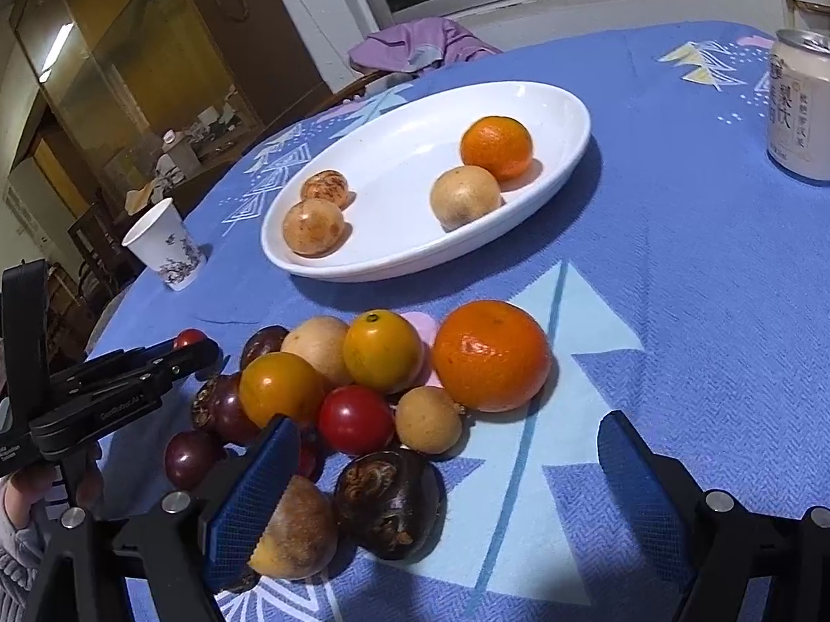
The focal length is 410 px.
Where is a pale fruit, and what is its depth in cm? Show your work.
Location: (464, 194)
Endpoints: (432, 210), (495, 178)
Span in pixels = sqrt((495 - 432)^2 + (210 - 178)^2) = 71 px
Actual span: about 4.0 cm
Distance from the camera = focal length * actual span / span in pixels = 410 * 4.0 / 71 = 23.1 cm
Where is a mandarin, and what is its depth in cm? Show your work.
Location: (490, 351)
Endpoints: (438, 330), (544, 383)
Span in pixels = sqrt((544 - 438)^2 + (383 - 330)^2) = 119 px
Actual span: about 4.5 cm
Distance from the camera = focal length * actual span / span in pixels = 410 * 4.5 / 119 = 15.5 cm
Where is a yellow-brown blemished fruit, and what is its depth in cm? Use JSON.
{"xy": [297, 544], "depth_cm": 12.2}
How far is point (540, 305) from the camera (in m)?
0.20
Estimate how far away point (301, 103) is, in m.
1.22
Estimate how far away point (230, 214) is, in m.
0.47
